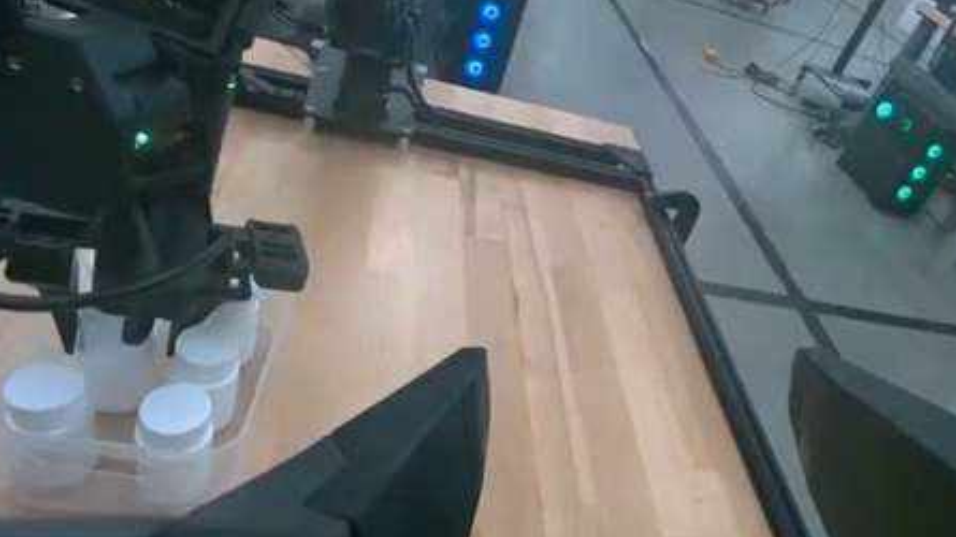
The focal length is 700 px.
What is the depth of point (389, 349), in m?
0.583
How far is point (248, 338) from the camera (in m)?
0.459
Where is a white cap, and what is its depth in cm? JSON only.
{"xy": [41, 389], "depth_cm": 37.3}
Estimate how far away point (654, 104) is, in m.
3.737
